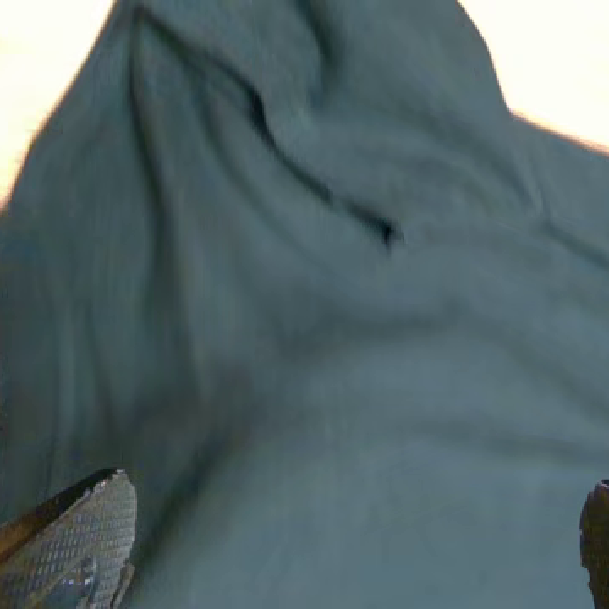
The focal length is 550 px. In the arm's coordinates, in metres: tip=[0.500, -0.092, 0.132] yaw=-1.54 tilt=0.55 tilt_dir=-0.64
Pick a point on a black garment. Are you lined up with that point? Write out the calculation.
Black garment: at (366, 313)
Going straight down, the gripper lands at: (239, 376)
Gap right in the picture ≈ 0.055 m
Gap up in the picture ≈ 0.025 m
Picture right, in the arm's axes = (cos(yaw), sin(yaw)) = (cos(-1.54), sin(-1.54)) = (0.031, -1.000)
Picture up, in the arm's axes = (-sin(yaw), cos(yaw)) = (1.000, 0.031)
Move = gap right × picture right + gap up × picture up = 0.055 × (0.031, -1.000) + 0.025 × (1.000, 0.031) = (0.027, -0.054) m
Target = tip + move = (0.500, -0.092) + (0.027, -0.054) = (0.527, -0.146) m
Distance to move = √(0.027² + (-0.054)²) = 0.060 m
Lined up (within 0.02 m)? 0.060 ≥ 0.02, so no
